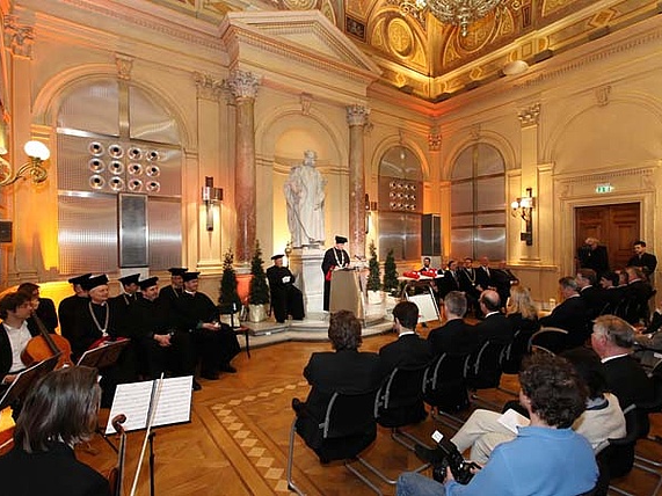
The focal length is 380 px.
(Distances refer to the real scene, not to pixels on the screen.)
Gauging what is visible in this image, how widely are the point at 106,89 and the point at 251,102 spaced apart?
267cm

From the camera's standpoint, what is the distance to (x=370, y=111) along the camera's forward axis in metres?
11.2

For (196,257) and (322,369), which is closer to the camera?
(322,369)

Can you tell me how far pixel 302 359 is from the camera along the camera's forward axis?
563 centimetres

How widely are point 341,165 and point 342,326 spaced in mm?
8149

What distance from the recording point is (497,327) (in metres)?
3.49

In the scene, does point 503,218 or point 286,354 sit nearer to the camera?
point 286,354

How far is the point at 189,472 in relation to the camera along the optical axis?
285cm

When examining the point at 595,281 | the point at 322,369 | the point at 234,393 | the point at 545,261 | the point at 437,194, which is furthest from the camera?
the point at 437,194

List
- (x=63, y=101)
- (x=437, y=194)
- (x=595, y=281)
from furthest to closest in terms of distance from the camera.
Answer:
(x=437, y=194) > (x=63, y=101) > (x=595, y=281)

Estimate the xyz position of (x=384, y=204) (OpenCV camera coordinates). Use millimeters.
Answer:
(1635, -1324, 11597)

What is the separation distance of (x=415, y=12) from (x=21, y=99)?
1025 cm

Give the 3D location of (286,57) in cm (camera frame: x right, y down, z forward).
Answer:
(-100, -440, 889)

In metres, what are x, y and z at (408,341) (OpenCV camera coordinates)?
(0.58, 0.70, 2.84)

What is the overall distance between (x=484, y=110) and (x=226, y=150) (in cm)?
750

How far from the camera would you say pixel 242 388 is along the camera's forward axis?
14.8 feet

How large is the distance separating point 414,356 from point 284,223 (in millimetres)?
7282

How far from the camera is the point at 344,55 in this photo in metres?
9.70

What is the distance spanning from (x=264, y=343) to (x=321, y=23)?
7.46 metres

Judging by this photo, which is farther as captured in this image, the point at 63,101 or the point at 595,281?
the point at 63,101

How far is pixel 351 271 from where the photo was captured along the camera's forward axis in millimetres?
7162

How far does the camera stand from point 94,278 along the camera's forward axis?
428cm

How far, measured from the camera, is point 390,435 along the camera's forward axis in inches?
133
